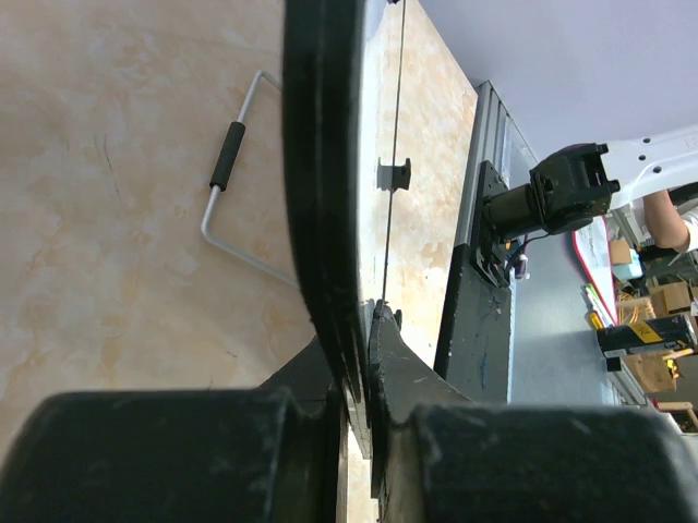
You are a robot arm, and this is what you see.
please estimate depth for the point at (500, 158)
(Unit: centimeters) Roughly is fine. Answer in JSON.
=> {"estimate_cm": 68}
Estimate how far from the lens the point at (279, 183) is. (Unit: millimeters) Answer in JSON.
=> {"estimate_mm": 310}
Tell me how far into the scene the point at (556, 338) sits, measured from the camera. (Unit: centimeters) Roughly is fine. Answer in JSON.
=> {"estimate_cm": 65}
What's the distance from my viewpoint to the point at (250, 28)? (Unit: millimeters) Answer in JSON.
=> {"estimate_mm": 327}
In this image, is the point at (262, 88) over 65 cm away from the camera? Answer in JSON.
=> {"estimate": false}
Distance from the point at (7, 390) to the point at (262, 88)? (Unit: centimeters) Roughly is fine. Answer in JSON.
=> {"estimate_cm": 25}
